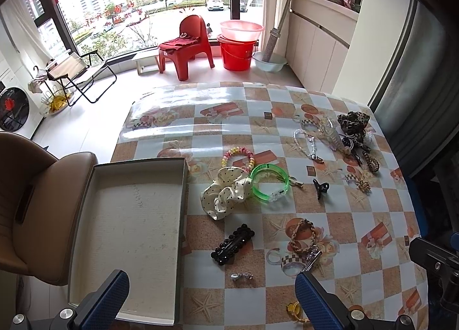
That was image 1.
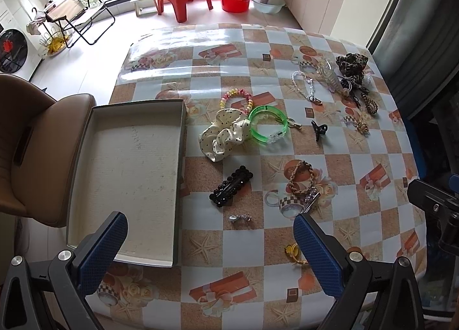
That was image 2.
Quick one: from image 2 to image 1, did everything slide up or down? Down.
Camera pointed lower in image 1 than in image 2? No.
